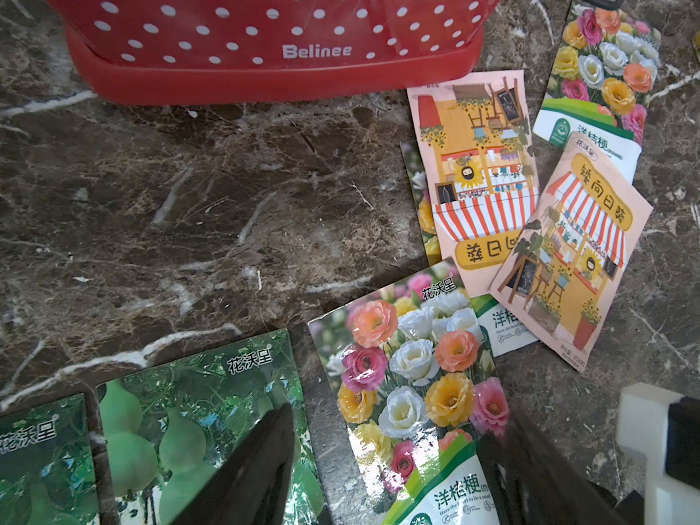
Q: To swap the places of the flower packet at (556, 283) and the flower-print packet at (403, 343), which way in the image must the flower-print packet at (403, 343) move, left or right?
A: right
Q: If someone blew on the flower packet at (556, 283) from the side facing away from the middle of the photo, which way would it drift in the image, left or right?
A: left
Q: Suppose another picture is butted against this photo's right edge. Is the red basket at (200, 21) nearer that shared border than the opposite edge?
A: no
